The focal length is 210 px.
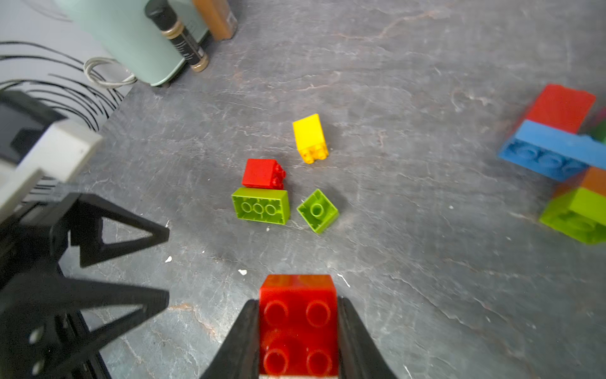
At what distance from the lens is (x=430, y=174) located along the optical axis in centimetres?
22.1

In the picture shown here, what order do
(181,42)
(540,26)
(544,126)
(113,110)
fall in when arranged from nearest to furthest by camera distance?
1. (544,126)
2. (540,26)
3. (181,42)
4. (113,110)

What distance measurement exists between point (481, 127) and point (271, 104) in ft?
0.86

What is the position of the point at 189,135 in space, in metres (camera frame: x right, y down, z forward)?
(-0.182, -0.084, 0.360)

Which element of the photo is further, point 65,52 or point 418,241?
point 65,52

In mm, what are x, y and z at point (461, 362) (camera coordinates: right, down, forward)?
(131, 128, 168)

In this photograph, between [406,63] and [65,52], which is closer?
[406,63]

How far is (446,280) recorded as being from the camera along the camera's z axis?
0.616 feet

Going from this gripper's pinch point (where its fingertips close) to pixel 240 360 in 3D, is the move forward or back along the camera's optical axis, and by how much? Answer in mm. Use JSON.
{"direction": "back", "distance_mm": 32}

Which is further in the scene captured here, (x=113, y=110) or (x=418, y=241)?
(x=113, y=110)

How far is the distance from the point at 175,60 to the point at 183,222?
0.972 feet

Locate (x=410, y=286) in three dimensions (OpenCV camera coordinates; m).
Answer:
(0.104, 0.084, 0.194)

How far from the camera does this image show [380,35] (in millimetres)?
303

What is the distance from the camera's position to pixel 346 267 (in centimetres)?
21.7

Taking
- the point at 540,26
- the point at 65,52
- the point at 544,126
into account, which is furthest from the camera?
the point at 65,52

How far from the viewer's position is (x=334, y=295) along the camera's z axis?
8.4cm

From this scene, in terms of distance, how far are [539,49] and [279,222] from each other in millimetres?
332

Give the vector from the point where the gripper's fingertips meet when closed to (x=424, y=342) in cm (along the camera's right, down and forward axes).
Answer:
(10.8, 7.0, 8.3)

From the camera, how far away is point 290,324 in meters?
0.08

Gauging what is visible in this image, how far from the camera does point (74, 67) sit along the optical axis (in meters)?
0.44

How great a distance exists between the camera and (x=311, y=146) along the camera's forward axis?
24.2cm

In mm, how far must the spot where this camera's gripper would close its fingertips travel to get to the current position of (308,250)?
141

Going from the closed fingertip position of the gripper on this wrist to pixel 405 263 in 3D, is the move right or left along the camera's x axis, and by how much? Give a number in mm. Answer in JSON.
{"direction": "right", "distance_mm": 103}

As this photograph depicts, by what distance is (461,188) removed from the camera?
208 mm

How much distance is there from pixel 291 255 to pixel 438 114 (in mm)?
223

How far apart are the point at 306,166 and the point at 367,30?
0.710 feet

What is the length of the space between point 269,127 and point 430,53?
0.746 ft
